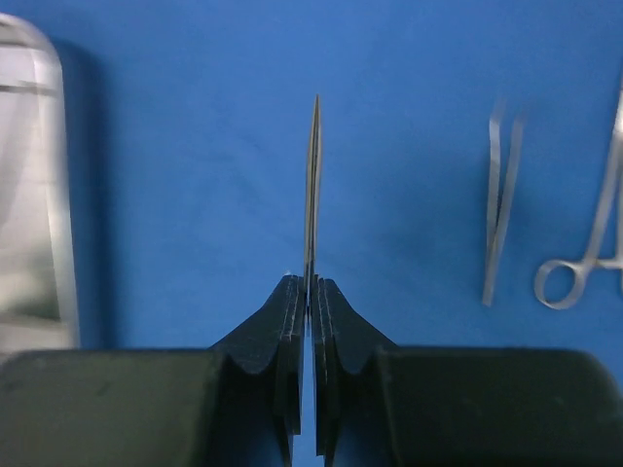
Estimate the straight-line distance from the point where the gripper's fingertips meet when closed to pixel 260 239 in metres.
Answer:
0.100

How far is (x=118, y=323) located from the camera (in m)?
0.274

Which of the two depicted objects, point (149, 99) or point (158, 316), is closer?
point (149, 99)

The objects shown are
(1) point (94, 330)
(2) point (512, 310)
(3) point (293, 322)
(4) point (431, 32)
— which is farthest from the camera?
(1) point (94, 330)

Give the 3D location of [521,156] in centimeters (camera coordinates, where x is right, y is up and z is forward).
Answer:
(11.7, 4.2, 20.9)

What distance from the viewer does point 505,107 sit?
20.6cm

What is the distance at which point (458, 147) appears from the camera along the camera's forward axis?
214 mm

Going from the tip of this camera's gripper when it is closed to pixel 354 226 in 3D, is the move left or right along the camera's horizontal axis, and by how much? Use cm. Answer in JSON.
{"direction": "right", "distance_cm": 3.0}

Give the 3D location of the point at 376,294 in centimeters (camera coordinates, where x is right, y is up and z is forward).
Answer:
(4.2, -3.9, 24.0)

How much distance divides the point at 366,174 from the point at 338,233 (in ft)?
0.130

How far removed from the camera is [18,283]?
28.1 cm

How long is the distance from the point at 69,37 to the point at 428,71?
21.7cm

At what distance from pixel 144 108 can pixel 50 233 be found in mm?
116

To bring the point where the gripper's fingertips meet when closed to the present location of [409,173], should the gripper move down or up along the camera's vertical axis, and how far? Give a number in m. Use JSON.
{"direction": "up", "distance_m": 0.053}

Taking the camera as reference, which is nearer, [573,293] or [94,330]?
[573,293]

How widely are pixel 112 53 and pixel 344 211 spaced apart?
0.561 ft

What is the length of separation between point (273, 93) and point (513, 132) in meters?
0.136

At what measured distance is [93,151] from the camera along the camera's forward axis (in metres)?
0.244

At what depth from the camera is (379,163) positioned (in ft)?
0.731

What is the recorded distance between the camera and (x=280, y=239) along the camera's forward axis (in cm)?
24.2

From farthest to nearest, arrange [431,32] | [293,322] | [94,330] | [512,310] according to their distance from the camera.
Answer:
1. [94,330]
2. [512,310]
3. [431,32]
4. [293,322]

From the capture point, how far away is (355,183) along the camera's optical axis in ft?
0.746

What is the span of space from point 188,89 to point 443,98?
0.487ft

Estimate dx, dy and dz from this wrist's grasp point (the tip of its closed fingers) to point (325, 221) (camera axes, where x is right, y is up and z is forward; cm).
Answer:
(1.3, 2.5, 8.6)

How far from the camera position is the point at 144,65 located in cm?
23.0

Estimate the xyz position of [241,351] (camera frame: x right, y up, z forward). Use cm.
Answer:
(-1.3, -2.3, 7.5)

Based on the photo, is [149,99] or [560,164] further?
[149,99]
